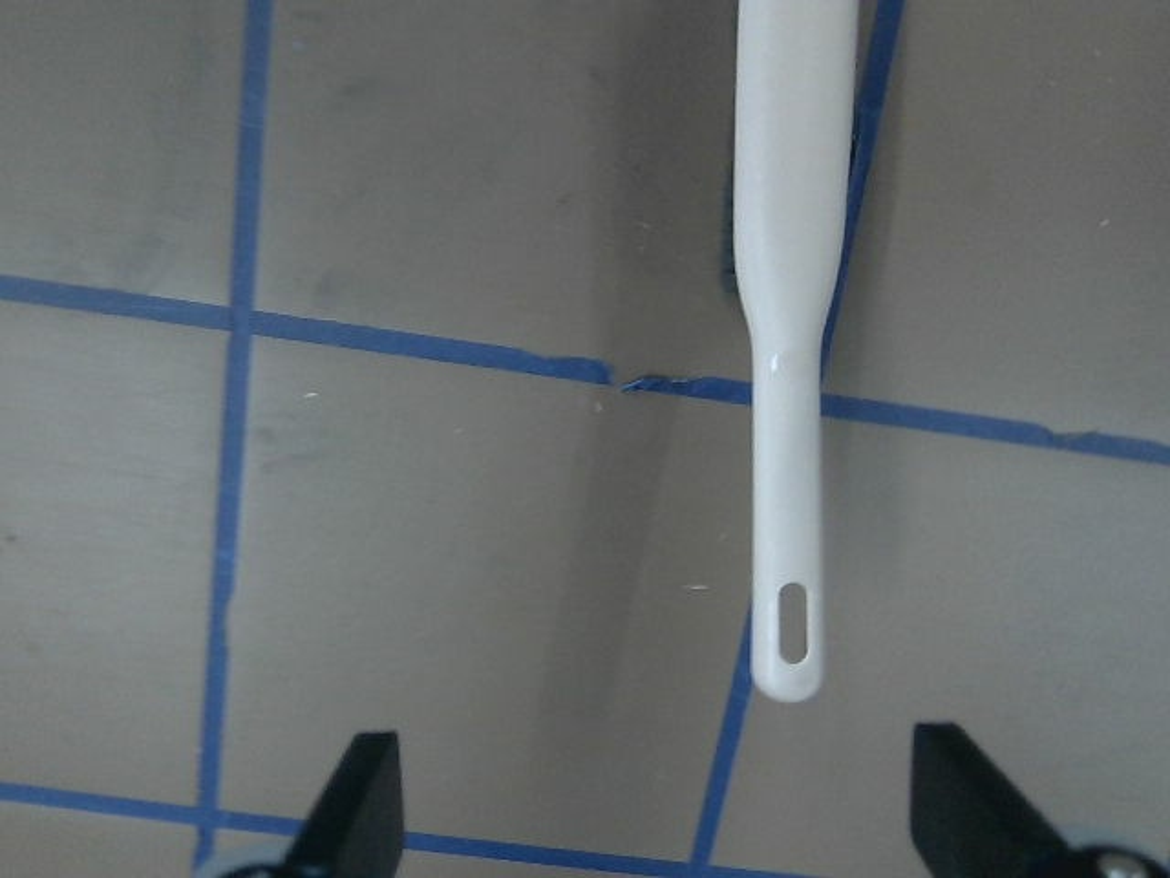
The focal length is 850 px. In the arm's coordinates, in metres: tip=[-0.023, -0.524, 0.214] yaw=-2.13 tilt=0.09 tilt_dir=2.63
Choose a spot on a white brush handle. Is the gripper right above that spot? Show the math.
White brush handle: pixel (797, 44)
Going straight down, the gripper lands at: (615, 484)
Gap right in the picture ≈ 0.061 m
Gap up in the picture ≈ 0.163 m
Picture right, in the arm's axes = (cos(yaw), sin(yaw)) = (cos(-2.13), sin(-2.13)) = (-0.531, -0.848)
Picture up, in the arm's axes = (-sin(yaw), cos(yaw)) = (0.848, -0.531)
Move = gap right × picture right + gap up × picture up = 0.061 × (-0.531, -0.848) + 0.163 × (0.848, -0.531) = (0.106, -0.138) m
Goal = tip + move = (-0.023, -0.524) + (0.106, -0.138) = (0.083, -0.662) m
Length of the move = √(0.106² + (-0.138)²) = 0.174 m
Lined up (within 0.02 m)? 0.174 ≥ 0.02, so no
